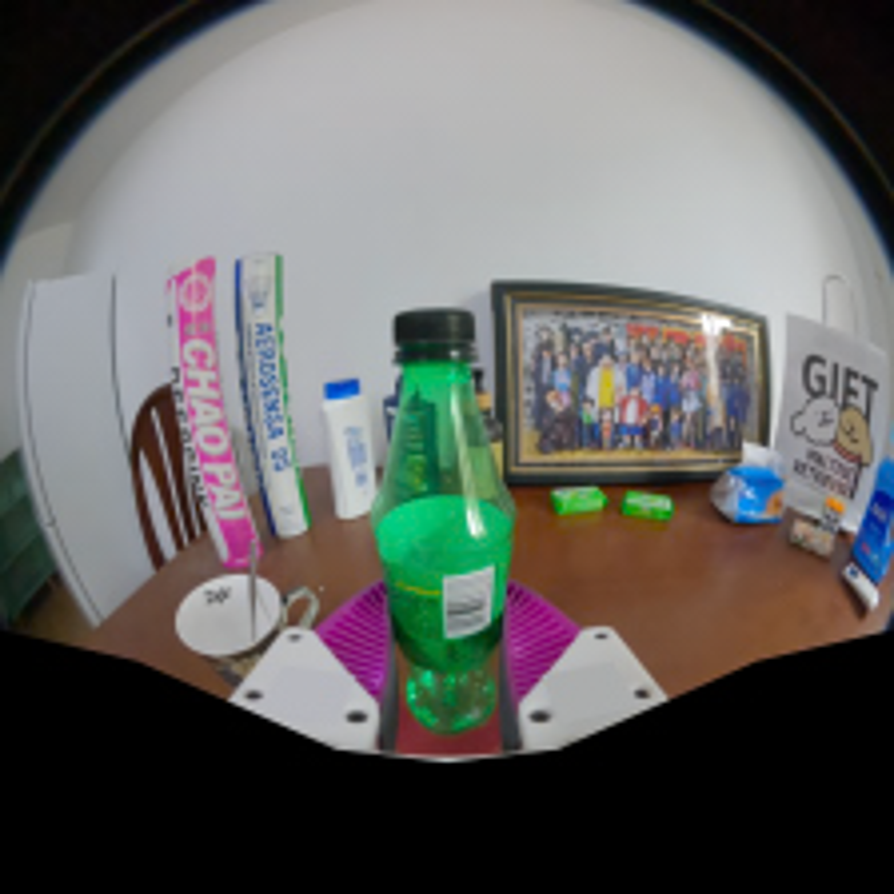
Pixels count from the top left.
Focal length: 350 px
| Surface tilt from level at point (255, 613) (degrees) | 52 |
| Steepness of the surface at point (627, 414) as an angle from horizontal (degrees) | 80 |
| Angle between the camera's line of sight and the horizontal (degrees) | 18 |
